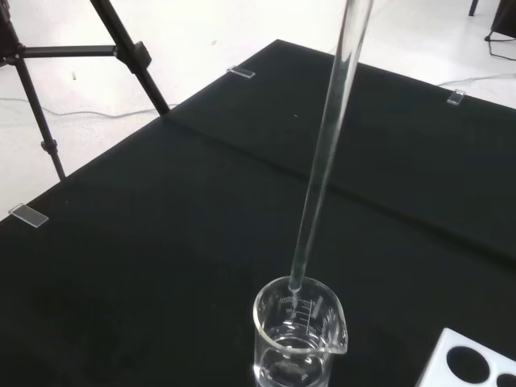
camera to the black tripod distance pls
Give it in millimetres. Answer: 712
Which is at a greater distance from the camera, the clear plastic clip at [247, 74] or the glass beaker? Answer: clear plastic clip
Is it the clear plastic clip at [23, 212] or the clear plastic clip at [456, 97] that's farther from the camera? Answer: clear plastic clip at [456, 97]
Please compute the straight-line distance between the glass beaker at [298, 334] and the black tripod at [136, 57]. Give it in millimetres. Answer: 479
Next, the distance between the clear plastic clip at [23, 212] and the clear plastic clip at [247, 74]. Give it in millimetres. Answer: 432
